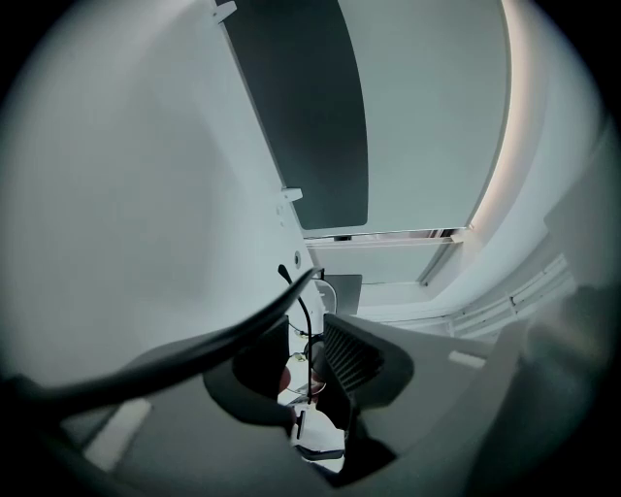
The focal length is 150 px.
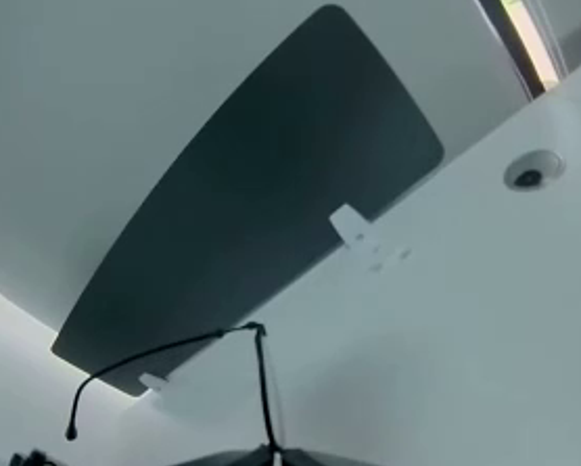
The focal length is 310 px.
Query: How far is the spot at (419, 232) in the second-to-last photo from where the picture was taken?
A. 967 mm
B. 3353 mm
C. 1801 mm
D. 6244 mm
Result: A
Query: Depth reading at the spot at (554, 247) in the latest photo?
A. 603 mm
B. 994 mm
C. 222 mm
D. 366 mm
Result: C
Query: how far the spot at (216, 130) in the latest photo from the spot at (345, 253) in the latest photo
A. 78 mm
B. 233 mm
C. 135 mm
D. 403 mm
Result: B
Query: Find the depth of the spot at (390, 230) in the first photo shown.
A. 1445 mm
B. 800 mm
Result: B
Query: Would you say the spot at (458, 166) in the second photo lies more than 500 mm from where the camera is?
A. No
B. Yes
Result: A
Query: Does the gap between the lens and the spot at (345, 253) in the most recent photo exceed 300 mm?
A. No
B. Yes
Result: B
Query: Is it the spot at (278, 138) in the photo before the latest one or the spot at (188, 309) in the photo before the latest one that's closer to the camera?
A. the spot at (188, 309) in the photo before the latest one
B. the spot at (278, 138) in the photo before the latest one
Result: A
